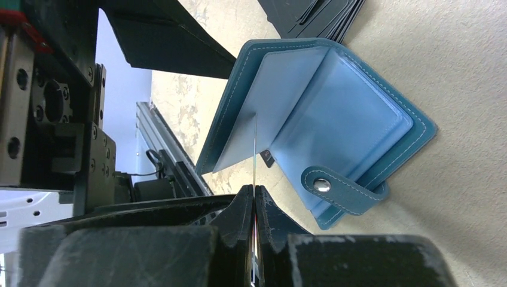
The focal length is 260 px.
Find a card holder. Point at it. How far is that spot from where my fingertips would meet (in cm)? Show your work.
Where the fingertips would meet: at (254, 193), depth: about 14.8 cm
Card holder: at (342, 130), depth: about 16.3 cm
Forward = object depth - fingertip depth = 16.3 - 14.8 = 1.5 cm
Right of the fingertips: about 5.5 cm
Down from the fingertips: about -3.7 cm
Straight-line distance = sqrt(forward^2 + right^2 + down^2) = sqrt(1.5^2 + 5.5^2 + (-3.7)^2) = 6.8 cm
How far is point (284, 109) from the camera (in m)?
0.185
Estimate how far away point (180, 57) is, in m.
0.158
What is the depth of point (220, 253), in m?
0.038
